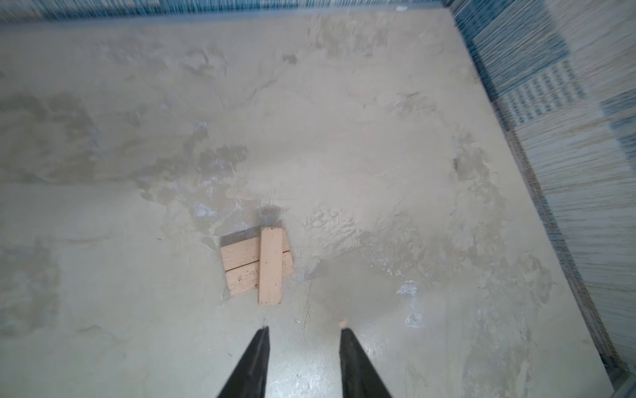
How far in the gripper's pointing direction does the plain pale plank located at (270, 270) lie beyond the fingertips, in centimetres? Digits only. 11.9
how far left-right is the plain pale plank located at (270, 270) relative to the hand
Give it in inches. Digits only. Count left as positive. +1.4
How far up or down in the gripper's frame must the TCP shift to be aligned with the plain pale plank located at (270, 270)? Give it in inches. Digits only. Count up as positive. -3.6
